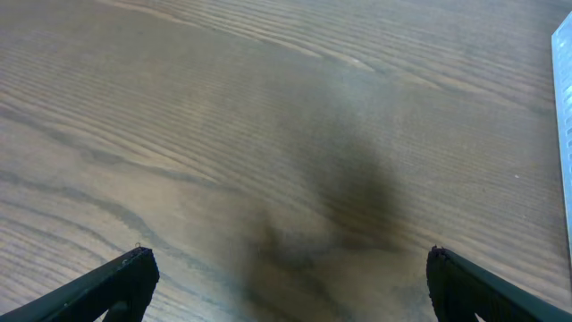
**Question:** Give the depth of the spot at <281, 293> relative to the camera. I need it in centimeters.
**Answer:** 21.3 centimeters

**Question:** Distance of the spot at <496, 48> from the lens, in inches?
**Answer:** 13.2 inches

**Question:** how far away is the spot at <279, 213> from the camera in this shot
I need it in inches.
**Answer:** 9.5 inches

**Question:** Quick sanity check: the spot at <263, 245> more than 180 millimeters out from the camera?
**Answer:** yes

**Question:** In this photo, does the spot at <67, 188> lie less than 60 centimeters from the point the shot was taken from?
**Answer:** yes

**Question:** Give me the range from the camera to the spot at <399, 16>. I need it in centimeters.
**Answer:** 36.4 centimeters

